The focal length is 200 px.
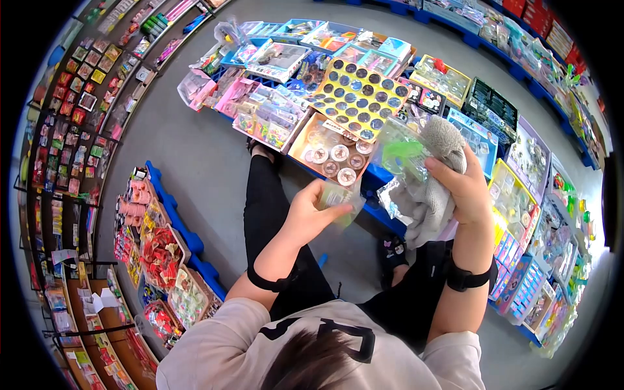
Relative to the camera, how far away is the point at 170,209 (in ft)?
3.28

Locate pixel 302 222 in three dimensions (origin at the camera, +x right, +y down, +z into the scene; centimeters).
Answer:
(-1.6, 3.2, 30.0)

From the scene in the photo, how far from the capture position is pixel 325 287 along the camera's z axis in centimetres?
51.9

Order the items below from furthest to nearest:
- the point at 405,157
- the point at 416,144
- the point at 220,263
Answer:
the point at 220,263 > the point at 405,157 > the point at 416,144

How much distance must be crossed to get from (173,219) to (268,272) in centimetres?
98.1

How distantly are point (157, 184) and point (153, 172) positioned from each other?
154mm

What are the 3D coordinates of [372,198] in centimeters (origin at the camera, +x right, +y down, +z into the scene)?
(24.2, -1.3, 79.4)

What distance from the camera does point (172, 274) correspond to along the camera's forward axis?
0.71m

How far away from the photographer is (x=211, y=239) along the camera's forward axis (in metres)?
1.01

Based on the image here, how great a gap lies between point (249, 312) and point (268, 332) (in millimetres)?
60

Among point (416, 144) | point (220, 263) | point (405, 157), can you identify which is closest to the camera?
point (416, 144)

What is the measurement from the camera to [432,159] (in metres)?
0.21

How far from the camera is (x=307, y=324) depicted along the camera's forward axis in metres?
0.23

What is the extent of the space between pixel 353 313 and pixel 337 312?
3.2 centimetres

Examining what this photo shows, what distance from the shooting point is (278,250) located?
304 millimetres

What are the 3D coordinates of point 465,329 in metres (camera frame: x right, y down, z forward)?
(0.234, 0.197, 0.190)

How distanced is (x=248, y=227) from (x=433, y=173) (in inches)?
21.39

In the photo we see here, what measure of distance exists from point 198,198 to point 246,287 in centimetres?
95.8

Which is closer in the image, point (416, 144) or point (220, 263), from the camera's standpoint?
point (416, 144)

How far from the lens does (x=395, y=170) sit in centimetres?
25.1

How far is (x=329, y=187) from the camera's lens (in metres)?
0.30
